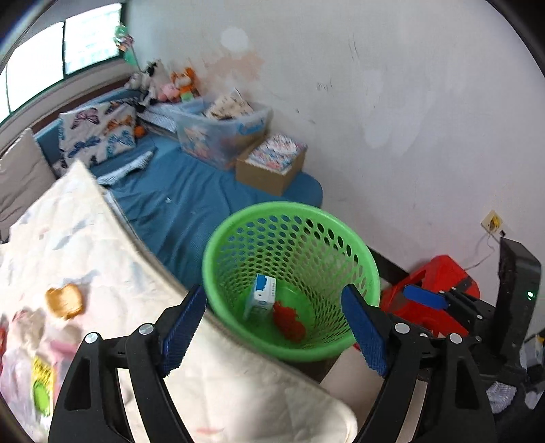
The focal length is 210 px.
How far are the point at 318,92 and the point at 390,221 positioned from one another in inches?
25.06

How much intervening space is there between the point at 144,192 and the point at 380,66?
3.415ft

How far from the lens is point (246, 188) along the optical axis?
82.4cm

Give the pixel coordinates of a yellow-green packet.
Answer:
[42,385]

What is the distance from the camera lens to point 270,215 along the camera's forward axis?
1.258 feet

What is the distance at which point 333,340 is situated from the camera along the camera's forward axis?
0.845ft

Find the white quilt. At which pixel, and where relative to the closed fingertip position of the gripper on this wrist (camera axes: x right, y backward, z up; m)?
[102,245], offset (-0.255, -0.108, 0.014)

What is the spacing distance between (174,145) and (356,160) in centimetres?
95.7

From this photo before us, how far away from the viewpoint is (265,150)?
2.869 ft

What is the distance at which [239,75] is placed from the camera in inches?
32.38

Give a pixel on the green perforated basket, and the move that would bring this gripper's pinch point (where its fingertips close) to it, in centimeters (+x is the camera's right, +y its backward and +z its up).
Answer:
[291, 283], offset (5.0, -39.2, -9.4)

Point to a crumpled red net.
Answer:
(289, 320)

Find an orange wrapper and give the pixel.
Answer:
(64, 300)

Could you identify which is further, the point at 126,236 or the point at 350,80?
the point at 350,80

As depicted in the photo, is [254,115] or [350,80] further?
[254,115]

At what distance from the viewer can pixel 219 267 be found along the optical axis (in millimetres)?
311

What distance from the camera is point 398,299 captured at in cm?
83.0

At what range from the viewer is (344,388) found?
0.622 meters

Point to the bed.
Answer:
(191, 201)

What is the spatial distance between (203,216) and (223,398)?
24.82 inches

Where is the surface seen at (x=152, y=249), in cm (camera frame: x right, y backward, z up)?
(-39.2, -60.7, -5.7)

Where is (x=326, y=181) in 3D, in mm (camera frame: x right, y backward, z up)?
(256, -941, 236)

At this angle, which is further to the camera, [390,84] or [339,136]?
[339,136]
